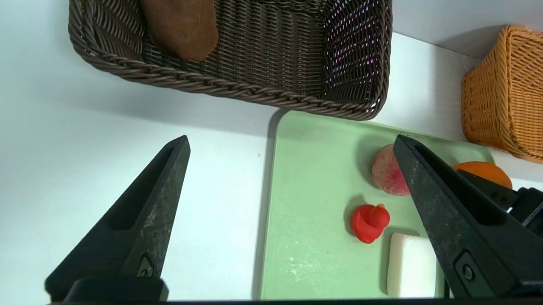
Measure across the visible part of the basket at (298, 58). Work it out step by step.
Physical size ≈ 29.2 cm
Opposite edges: (85, 60), (389, 60)
Size in pixels = 389 - 85 = 304 px
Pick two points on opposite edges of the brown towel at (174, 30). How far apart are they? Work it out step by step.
Physical size ≈ 7.4 cm
Opposite edges: (148, 30), (217, 30)
Size in pixels = 217 - 148 = 69 px
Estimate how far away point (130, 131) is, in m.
0.31
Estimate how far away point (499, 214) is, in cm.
7.8
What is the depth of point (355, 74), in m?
0.33
